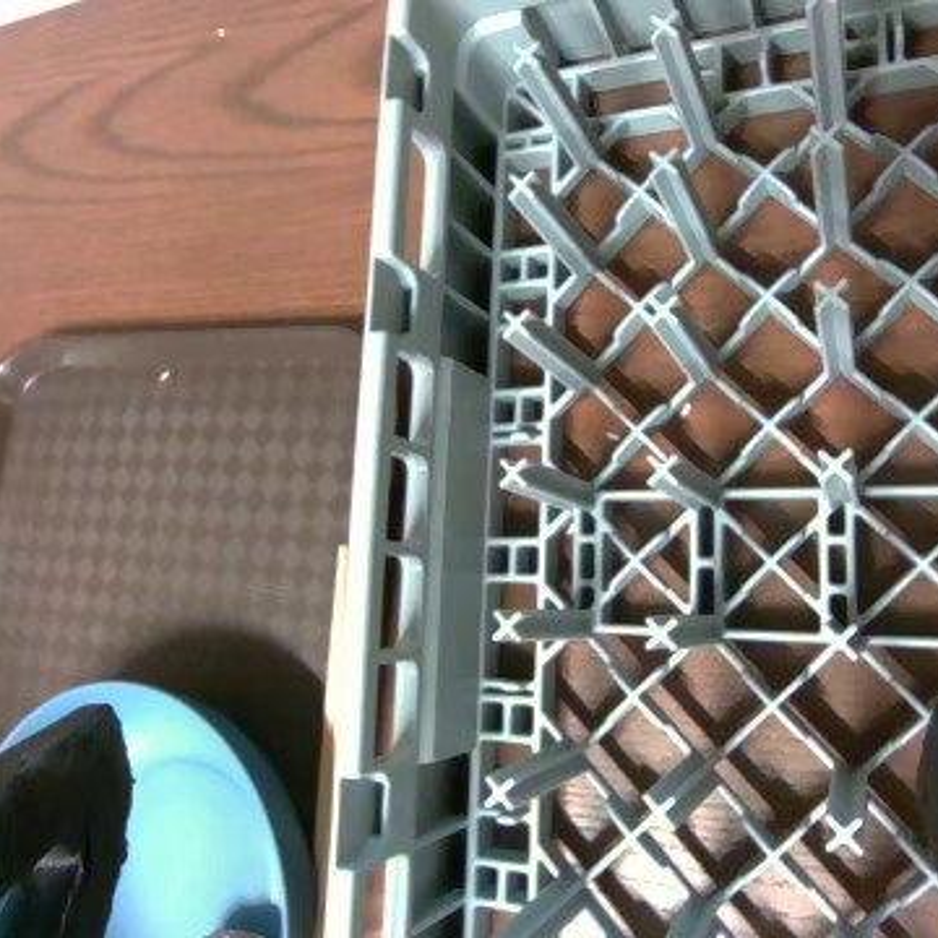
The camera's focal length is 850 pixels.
Is the gripper currently to the right of the light blue cup, so that it must move left?
[A] No
[B] Yes
B
What forward distance along the approach axis separates the fingertips from the light blue cup?
[A] 21.6 centimetres
[B] 4.4 centimetres
[C] 7.5 centimetres
[D] 12.7 centimetres
A
Vertically, in the gripper's view, how far is the light blue cup from the jaws' center line?
[A] down 27.9 centimetres
[B] up 27.9 centimetres
A
